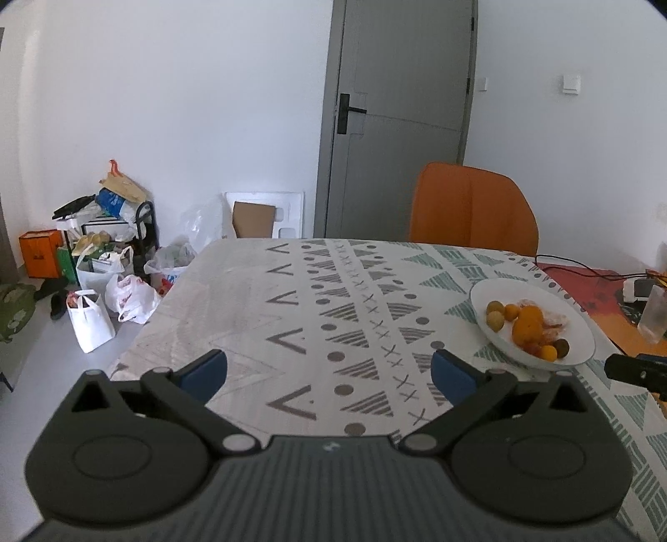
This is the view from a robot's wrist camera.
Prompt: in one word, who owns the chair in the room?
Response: unknown

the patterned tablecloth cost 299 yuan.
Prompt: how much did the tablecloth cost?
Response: it cost 299 yuan.

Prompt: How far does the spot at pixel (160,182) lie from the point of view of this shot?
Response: 5.3 ft.

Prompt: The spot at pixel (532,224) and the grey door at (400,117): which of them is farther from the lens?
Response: The grey door at (400,117).

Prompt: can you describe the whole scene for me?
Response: a table with a geometric patterned cloth fills most of the view, with a white plate of fruit on the right and an orange-brown chair behind it. there's a grey door in the white back wall, and a bunch of bags and other clutter sits on the floor to the left. the dark gripper shows at the bottom.

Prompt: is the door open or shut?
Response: the door looks shut.

